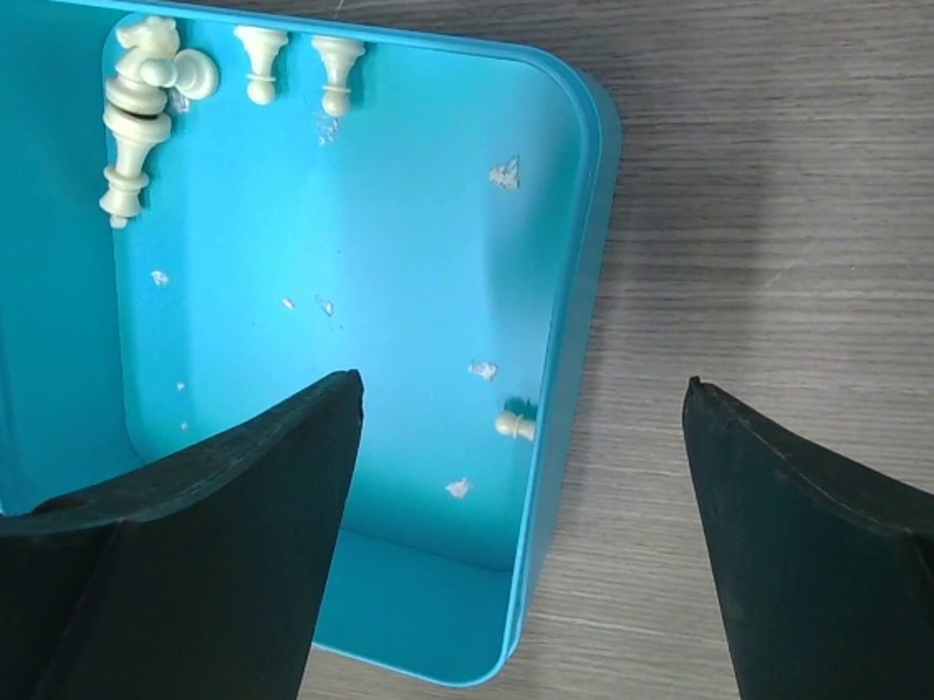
### In the camera view, which way is the small pawn located at (189, 71) from the white pawn located at (340, 52): left or right?
left

### gripper goes 5 cm forward, fingertips past the blue tray located at (303, 245)?
no

### If we moved the blue tray located at (303, 245) instead of the camera, which way sideways would it need to go to be horizontally centred in the photo?
right

### Take the blue tray located at (303, 245) as the reference point: in the frame, is the small pawn located at (189, 71) up or down from it?
up

### Ignoring horizontal offset, is the white pawn located at (340, 52) down or up from the blue tray located at (303, 245) in the frame?
up

### Moving 20 cm along the pointing direction, do the gripper's fingertips undershoot the small pawn located at (189, 71)?
no

